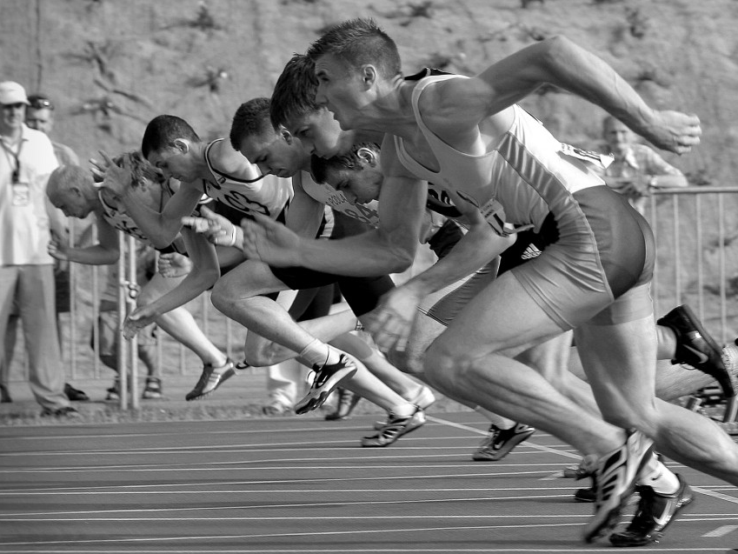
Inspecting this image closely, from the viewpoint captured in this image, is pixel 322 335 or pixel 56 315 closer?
pixel 322 335

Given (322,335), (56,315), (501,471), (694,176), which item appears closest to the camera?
(501,471)

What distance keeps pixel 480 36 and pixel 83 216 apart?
2103cm

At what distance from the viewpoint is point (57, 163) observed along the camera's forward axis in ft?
62.8

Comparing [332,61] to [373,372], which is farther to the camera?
[373,372]

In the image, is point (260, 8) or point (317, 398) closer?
point (317, 398)

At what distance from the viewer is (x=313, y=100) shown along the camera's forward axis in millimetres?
9869

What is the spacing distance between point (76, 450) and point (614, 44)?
23495mm

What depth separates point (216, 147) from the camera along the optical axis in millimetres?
13729

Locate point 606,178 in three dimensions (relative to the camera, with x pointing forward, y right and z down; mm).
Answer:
(17783, 1479, -612)

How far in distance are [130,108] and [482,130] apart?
1098 inches

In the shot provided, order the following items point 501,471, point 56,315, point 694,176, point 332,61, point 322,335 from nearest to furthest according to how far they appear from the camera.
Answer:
point 332,61 < point 501,471 < point 322,335 < point 56,315 < point 694,176

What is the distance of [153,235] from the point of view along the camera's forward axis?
15009mm

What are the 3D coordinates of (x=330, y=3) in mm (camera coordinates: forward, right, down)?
(38170, -511, -3661)

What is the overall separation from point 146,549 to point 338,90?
65.1 inches

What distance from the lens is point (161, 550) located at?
29.4 ft

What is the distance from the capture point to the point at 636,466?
819cm

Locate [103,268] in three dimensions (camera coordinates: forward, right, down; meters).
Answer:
(30.70, -2.86, -0.09)

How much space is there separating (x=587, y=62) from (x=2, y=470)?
7.00 metres

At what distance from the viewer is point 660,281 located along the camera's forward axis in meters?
32.8

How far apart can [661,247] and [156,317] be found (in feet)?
63.1

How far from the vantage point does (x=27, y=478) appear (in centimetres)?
1317

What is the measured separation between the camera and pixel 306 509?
10.8m
